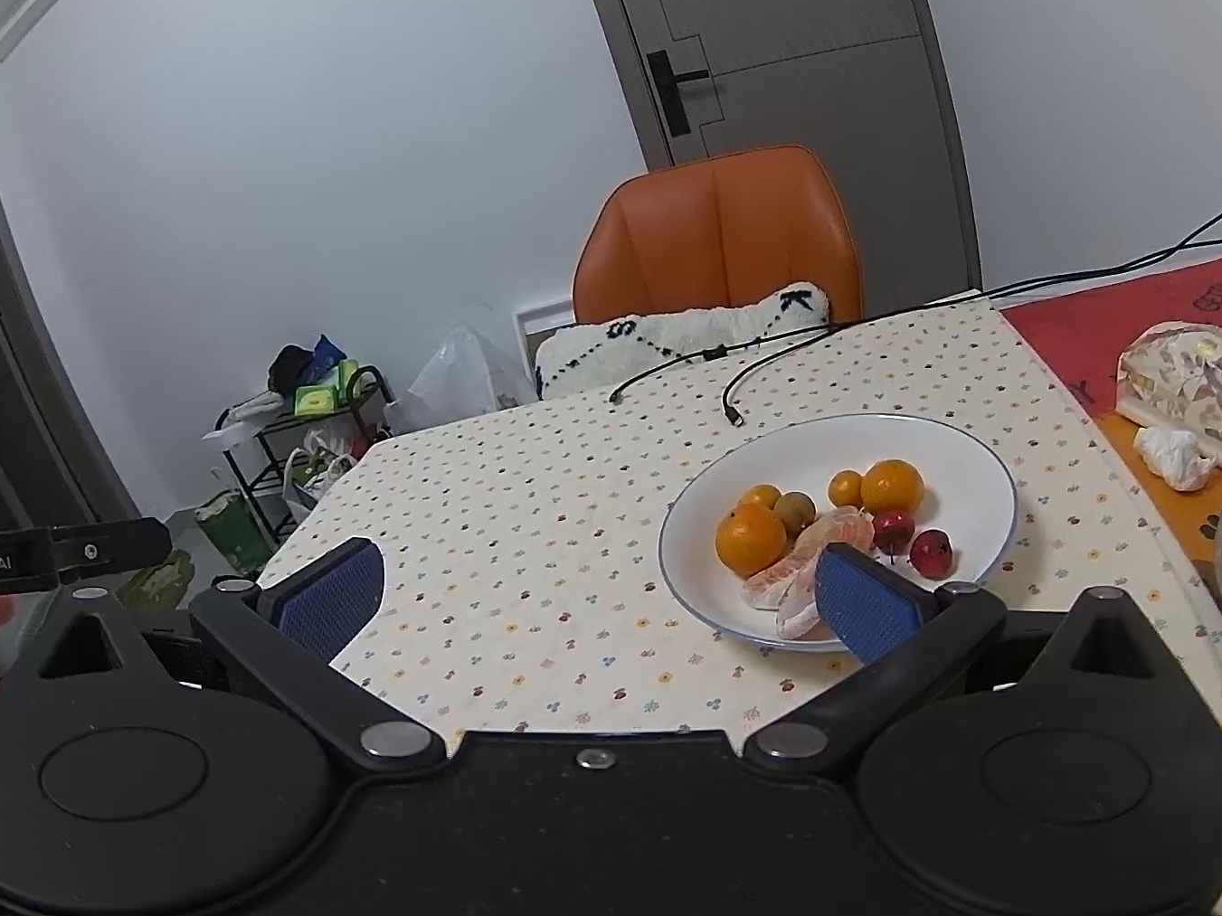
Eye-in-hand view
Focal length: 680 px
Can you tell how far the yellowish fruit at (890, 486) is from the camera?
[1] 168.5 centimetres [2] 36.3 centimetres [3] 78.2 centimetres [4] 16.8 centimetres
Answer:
[2] 36.3 centimetres
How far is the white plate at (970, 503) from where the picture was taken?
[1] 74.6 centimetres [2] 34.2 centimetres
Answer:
[2] 34.2 centimetres
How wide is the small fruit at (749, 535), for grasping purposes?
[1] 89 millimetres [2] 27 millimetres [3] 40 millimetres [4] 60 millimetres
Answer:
[3] 40 millimetres
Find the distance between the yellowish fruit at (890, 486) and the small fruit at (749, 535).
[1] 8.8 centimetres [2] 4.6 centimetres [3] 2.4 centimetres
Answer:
[1] 8.8 centimetres
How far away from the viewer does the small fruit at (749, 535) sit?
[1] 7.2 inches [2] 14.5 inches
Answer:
[2] 14.5 inches
